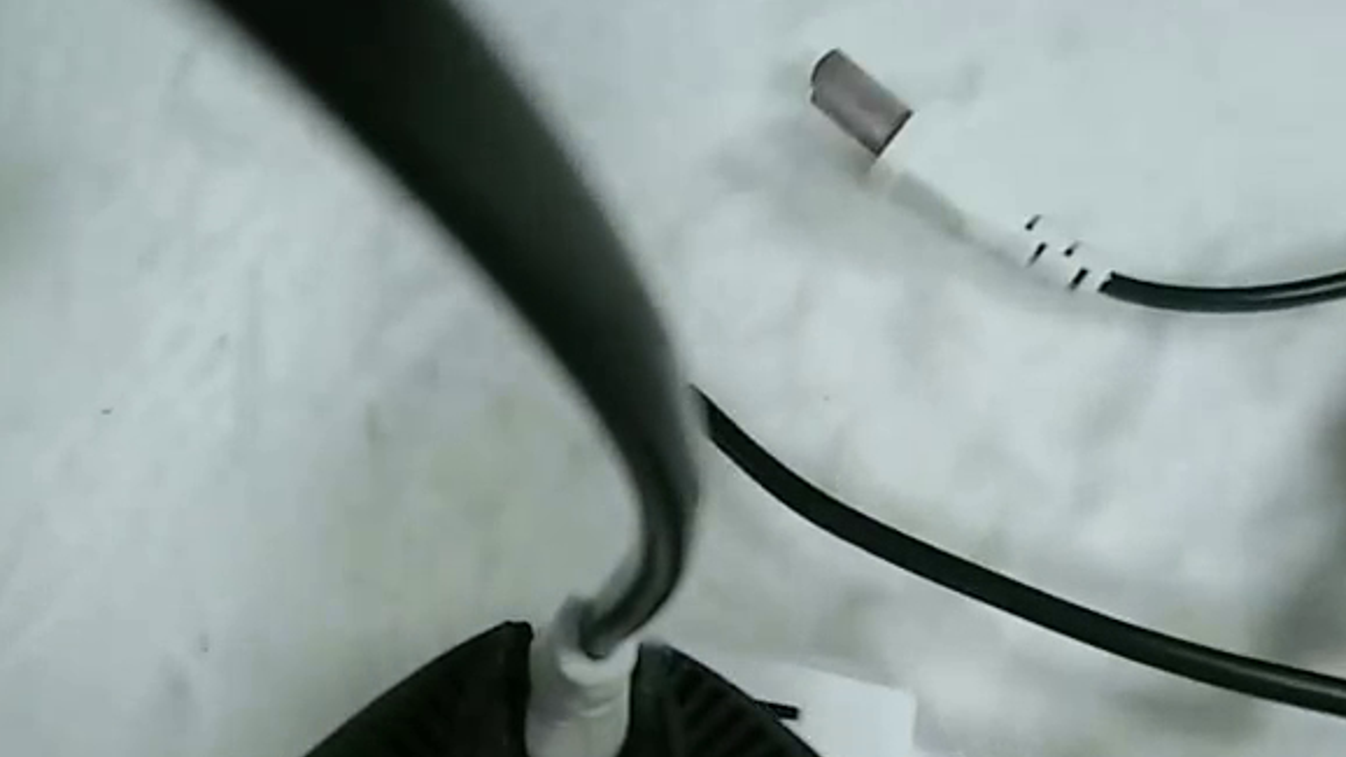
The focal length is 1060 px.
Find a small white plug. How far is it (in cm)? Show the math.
Pixel: (574, 753)
Opposite edges: (528, 710), (630, 717)
Span in the image = sqrt((630 - 528)^2 + (717 - 710)^2) = 102 px
True span ≈ 1.2 cm
Distance = focal length * true span / span in the image = 1060 * 1.2 / 102 = 12.5 cm
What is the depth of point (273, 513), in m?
0.190
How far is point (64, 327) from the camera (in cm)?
21.1
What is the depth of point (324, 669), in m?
0.181
